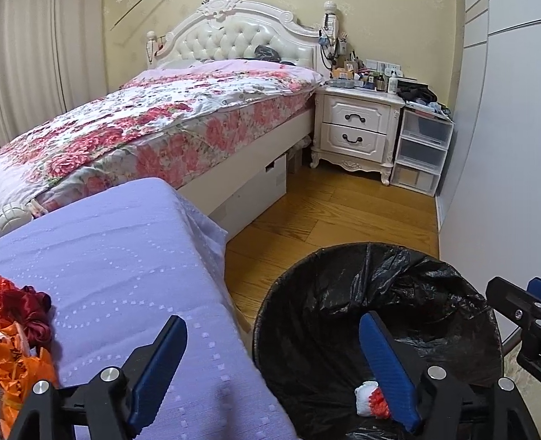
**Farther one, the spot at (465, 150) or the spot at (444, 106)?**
The spot at (444, 106).

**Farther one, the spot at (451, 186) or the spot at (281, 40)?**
The spot at (281, 40).

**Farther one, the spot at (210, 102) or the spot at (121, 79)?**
The spot at (121, 79).

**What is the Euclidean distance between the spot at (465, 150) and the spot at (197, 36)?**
2.2m.

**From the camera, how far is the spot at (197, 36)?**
1.9m.

